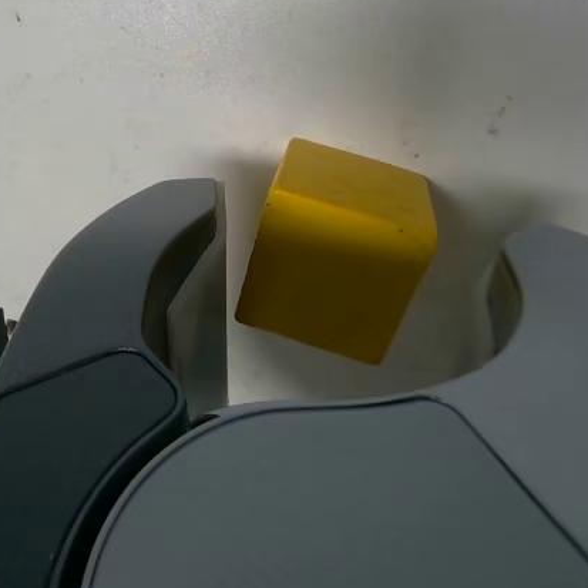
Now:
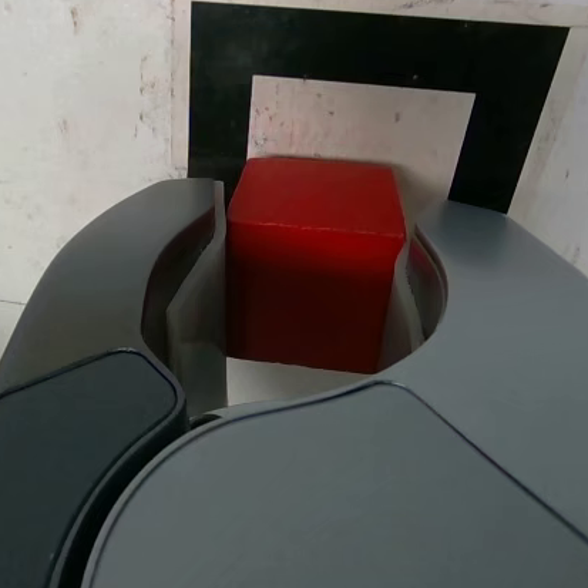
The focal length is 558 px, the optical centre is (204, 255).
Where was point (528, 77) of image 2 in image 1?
out of view
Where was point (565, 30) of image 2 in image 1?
out of view
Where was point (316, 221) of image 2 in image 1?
moved
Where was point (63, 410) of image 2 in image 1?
on the gripper
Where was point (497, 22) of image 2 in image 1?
out of view
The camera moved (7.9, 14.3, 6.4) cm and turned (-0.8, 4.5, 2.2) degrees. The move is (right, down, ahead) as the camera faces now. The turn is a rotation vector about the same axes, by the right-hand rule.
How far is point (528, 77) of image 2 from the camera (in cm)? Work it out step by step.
In image 1: out of view, so can't triangulate
Estimated depth ≈ 14.4 cm
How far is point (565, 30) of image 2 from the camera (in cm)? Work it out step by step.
In image 1: out of view, so can't triangulate
Estimated depth ≈ 13.7 cm
